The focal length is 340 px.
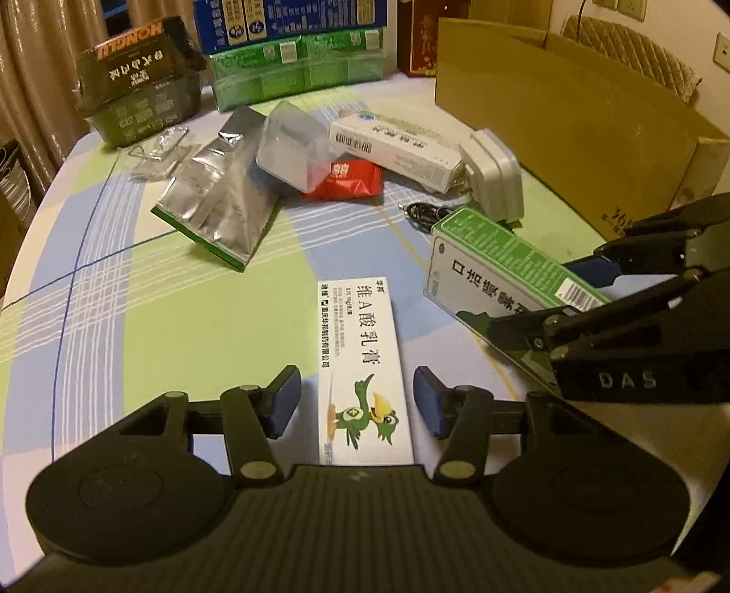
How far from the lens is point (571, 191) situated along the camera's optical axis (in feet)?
0.84

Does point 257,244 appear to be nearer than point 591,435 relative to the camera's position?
No

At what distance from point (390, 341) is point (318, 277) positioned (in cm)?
8.4

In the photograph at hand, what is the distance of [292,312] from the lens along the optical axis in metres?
0.21

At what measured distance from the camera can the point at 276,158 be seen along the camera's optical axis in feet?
0.83

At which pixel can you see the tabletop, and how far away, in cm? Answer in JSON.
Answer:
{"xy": [183, 319], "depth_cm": 20.5}

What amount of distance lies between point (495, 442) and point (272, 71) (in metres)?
0.49

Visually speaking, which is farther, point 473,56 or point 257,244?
point 473,56

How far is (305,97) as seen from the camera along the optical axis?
1.416ft

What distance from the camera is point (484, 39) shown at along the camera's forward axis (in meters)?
0.26

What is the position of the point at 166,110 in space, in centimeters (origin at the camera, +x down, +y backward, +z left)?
(-25.7, -38.0, 27.4)

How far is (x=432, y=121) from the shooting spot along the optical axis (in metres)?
0.37

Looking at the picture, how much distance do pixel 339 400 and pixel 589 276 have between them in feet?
0.47

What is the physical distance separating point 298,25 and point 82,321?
442mm

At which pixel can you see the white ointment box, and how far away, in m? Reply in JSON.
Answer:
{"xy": [363, 365], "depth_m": 0.151}

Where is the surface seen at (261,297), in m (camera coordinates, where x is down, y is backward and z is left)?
(0.004, -0.215, 0.063)

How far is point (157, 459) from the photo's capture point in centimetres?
5.6

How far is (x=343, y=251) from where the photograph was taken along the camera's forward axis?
238 millimetres

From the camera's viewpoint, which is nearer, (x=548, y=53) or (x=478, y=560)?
(x=478, y=560)
